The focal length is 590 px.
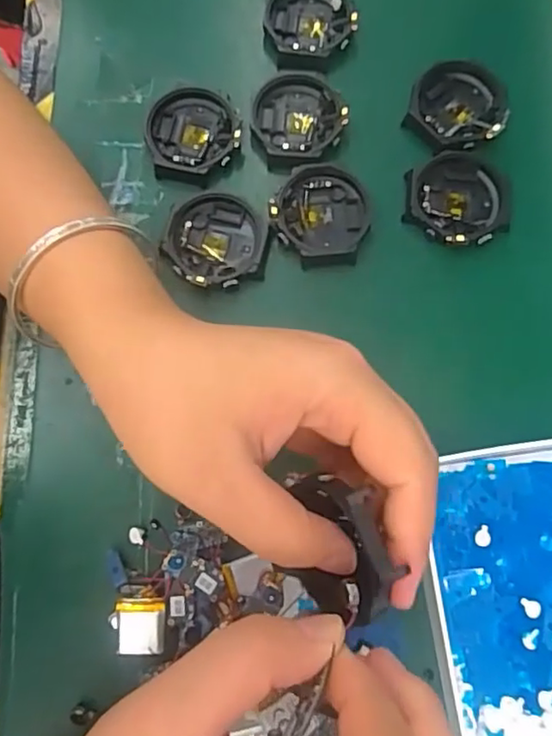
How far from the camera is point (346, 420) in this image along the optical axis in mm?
172

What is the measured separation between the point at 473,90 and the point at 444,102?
0.02 meters

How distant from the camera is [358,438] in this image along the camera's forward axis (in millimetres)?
172

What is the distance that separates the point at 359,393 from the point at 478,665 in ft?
0.53

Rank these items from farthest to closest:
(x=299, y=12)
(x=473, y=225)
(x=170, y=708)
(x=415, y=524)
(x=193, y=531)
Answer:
(x=299, y=12), (x=473, y=225), (x=193, y=531), (x=415, y=524), (x=170, y=708)

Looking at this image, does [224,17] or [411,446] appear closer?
[411,446]

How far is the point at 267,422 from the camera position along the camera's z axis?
0.18m

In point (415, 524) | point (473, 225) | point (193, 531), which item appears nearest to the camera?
point (415, 524)

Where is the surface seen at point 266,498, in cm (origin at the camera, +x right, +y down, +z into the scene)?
(-0.3, 3.9, 17.5)

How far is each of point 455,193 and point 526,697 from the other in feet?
0.79

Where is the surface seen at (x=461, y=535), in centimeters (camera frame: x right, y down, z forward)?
(8.5, 7.7, 27.0)

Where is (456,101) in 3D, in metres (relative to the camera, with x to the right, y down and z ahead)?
(0.098, -0.145, 0.319)

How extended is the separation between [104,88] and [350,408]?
25.2 centimetres

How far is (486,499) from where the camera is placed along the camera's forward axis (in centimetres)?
27.2

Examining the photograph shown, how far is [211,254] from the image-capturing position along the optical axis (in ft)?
0.98

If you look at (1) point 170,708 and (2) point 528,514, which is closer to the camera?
(1) point 170,708

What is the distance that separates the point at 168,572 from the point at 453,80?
0.953 feet

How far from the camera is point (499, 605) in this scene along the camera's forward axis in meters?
0.26

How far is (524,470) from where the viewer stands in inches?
10.84

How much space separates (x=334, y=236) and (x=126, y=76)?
147 millimetres

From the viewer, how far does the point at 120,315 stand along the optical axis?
7.76 inches

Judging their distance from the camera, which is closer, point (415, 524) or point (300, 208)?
point (415, 524)

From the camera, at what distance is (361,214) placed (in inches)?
12.03
